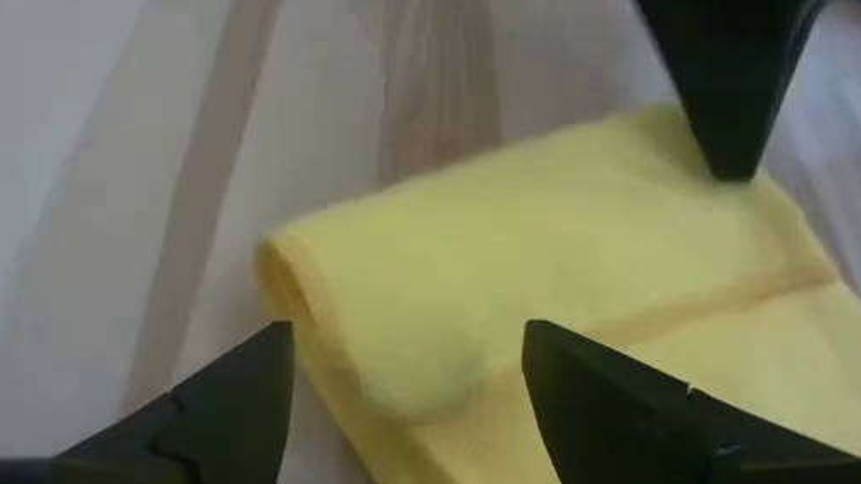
the yellow towel @ 579,231 side relative to gripper (left/right) = right
tool tip to the yellow towel @ 579,231 along axis = 54 mm
